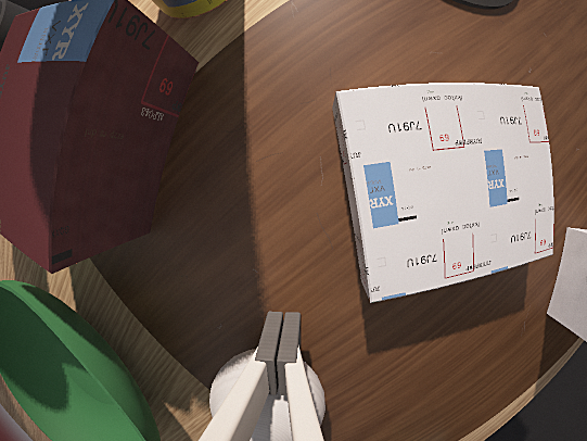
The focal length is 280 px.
depth of the spot at pixel column 209, row 74
(in centimetres) Round it.
12 centimeters
Tell me the distance between the camera and the bowl @ column 71, row 382. (in centimetres) Round it.
17 centimeters
Give me the depth of the spot at pixel column 576, row 394. (in centimetres) Round it.
22 centimeters
